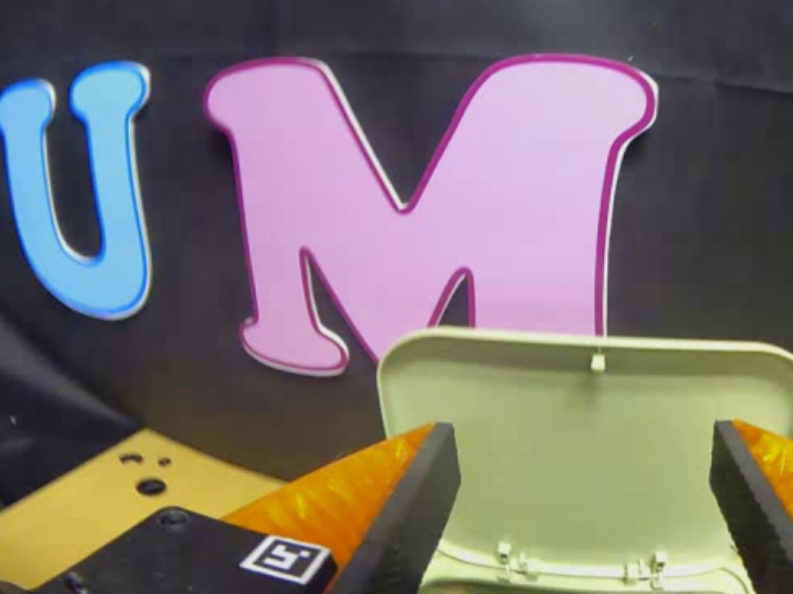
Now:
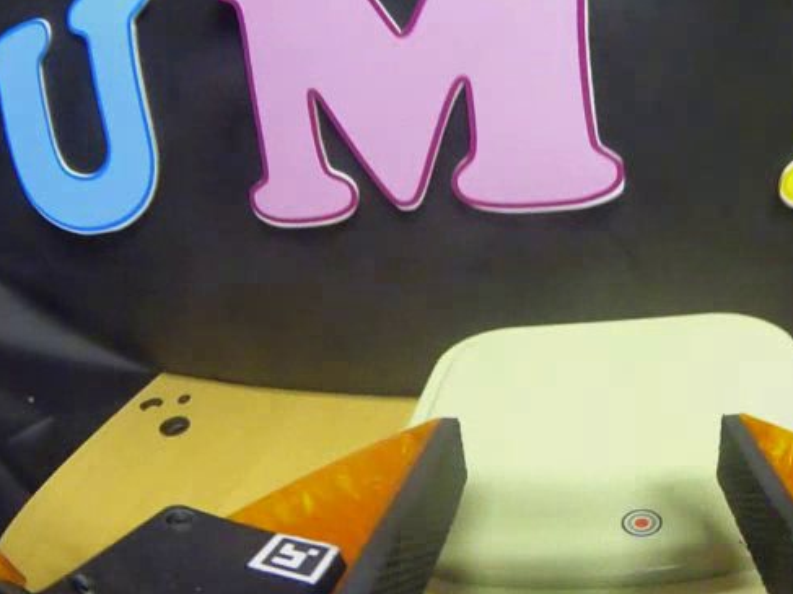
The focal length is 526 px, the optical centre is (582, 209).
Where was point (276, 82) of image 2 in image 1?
[268, 231]
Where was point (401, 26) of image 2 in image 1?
[402, 201]
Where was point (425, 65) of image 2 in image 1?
[426, 248]
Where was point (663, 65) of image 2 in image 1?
[690, 275]
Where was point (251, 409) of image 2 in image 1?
[229, 487]
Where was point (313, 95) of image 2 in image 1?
[306, 254]
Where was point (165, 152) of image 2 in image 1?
[158, 262]
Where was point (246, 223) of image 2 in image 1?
[235, 350]
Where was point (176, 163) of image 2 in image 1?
[169, 276]
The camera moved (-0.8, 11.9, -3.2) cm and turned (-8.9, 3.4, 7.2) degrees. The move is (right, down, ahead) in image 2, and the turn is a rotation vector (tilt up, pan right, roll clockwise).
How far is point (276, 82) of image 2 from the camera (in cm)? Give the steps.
In image 1: (268, 231)
Lens distortion: too large to triangulate
Depth by eye ≈ 38.5 cm
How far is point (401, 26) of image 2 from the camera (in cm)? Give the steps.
In image 1: (402, 201)
Lens distortion: too large to triangulate
Depth by eye ≈ 37.7 cm
